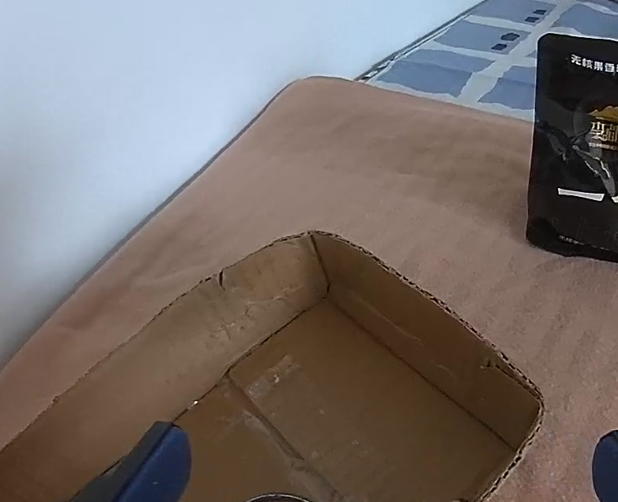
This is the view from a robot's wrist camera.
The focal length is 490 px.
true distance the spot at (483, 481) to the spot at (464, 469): 1.2 cm.
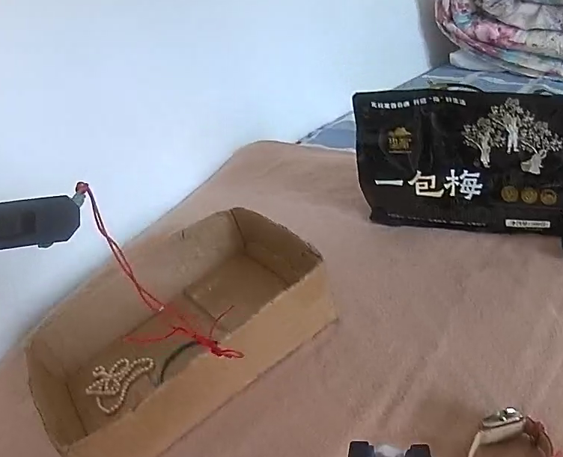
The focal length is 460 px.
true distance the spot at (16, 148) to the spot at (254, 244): 33.1 cm.
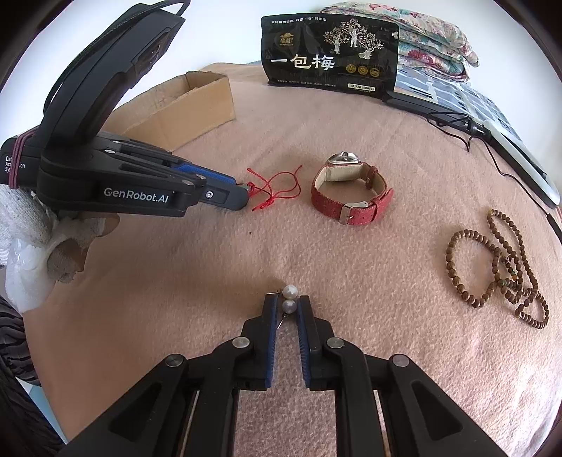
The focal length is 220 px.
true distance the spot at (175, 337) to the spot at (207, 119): 23.7 cm.
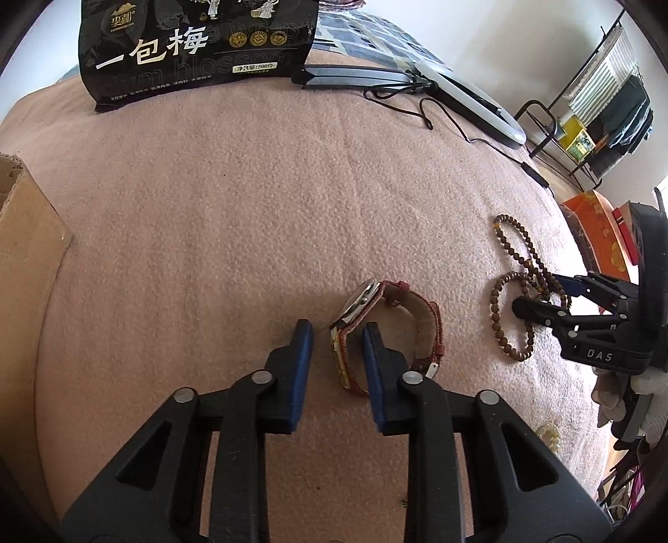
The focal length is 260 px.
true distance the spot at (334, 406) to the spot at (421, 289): 8.3 cm.
